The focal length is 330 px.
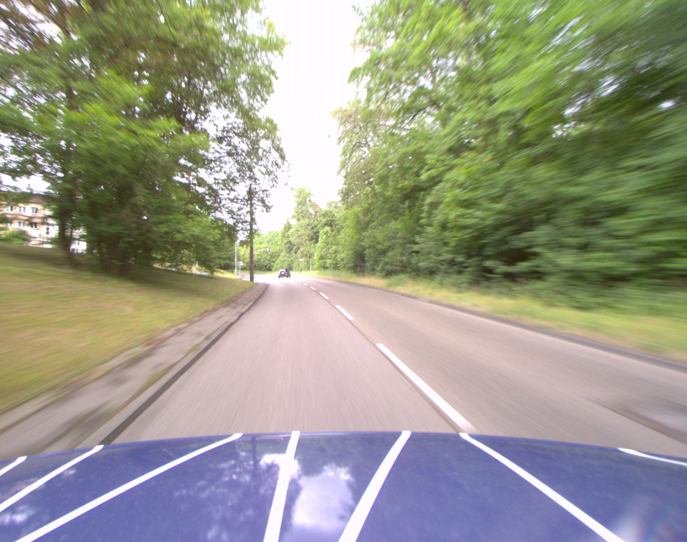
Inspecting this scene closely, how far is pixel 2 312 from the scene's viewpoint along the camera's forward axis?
5377 mm

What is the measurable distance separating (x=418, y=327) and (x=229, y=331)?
4.81 m

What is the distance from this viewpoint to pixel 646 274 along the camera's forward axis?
7.15m

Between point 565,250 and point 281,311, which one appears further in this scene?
point 281,311

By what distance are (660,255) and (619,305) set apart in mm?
1427

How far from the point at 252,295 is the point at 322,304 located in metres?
5.74

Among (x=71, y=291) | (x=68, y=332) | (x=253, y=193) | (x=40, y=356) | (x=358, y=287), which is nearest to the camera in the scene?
(x=40, y=356)

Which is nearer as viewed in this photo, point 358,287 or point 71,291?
point 71,291

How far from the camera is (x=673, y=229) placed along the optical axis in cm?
645

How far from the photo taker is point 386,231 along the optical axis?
26504mm

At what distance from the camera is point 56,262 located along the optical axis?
1177cm

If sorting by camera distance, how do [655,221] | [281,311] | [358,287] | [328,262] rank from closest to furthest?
[655,221] < [281,311] < [358,287] < [328,262]

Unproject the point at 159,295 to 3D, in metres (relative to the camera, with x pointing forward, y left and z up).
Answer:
(11.26, 6.88, -0.91)

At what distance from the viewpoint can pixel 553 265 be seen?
887 centimetres

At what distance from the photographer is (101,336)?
589 centimetres

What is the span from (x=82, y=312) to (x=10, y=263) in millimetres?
4913

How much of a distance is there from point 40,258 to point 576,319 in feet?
57.2

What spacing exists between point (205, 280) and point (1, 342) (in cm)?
1733

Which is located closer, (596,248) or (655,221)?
(655,221)

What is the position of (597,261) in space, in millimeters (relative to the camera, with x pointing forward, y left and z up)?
(7837, -5245, 219)

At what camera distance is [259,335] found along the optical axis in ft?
25.5

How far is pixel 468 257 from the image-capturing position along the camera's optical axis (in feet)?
44.2

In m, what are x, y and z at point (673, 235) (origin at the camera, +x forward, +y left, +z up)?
(6.47, -5.48, 0.61)
